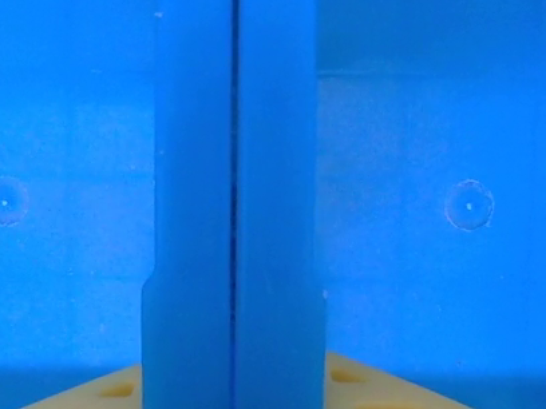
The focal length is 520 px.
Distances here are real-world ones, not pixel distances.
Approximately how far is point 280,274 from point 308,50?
0.086ft

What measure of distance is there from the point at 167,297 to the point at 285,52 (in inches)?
1.24

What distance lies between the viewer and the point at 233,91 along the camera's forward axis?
0.061m

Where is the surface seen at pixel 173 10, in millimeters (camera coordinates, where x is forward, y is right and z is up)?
(58, -11, 22)

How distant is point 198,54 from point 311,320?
0.111 ft

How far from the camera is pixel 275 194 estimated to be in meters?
0.061

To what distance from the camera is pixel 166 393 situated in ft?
0.203

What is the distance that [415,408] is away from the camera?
0.236 feet

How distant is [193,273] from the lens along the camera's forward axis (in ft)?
0.200

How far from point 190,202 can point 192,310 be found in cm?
1.3

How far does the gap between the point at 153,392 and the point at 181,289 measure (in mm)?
13

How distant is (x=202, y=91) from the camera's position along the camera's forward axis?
0.059m

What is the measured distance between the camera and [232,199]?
62 millimetres

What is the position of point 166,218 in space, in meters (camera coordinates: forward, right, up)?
(0.061, -0.013, -0.002)

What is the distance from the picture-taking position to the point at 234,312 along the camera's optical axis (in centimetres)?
6.3

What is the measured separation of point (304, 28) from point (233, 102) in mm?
12

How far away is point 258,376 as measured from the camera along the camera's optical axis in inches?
2.45

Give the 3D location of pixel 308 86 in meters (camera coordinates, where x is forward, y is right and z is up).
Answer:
(0.060, 0.004, 0.014)
